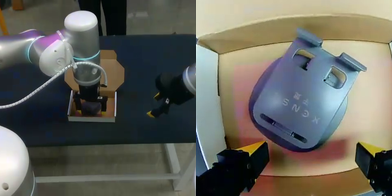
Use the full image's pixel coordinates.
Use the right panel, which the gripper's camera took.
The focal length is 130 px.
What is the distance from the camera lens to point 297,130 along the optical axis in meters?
0.091

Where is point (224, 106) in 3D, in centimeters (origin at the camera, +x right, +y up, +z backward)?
(-7.3, -0.8, -11.9)

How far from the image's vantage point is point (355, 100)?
4.15 inches

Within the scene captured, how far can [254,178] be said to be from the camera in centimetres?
7.5

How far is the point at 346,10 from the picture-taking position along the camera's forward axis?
0.064 m

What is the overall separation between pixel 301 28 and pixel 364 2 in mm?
50

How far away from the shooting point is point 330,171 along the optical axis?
111mm

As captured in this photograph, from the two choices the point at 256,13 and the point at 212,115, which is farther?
the point at 212,115

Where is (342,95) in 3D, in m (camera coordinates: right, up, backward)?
(0.034, 0.002, -0.086)

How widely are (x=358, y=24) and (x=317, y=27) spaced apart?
33 mm

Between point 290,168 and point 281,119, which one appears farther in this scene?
point 290,168

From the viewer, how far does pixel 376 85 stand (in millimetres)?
103

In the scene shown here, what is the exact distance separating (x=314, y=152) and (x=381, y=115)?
0.076 m

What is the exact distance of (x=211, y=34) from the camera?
0.078m

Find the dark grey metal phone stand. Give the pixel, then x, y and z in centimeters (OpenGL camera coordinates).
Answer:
(300, 101), at (0.4, -0.3, -8.9)

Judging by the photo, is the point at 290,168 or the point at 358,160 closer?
the point at 358,160

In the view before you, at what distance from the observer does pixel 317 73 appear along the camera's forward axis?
0.087 metres
